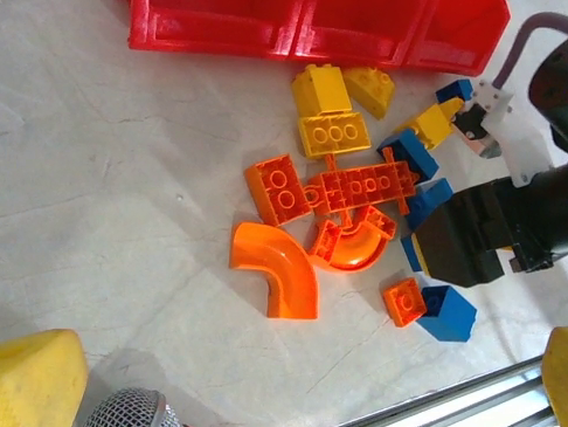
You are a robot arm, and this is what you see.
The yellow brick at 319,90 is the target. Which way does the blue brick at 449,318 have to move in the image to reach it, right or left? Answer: Left
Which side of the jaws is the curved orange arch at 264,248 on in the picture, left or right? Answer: Left
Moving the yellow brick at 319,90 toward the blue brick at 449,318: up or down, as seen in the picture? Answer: Down
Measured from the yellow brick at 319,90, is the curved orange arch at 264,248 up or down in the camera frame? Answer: Down
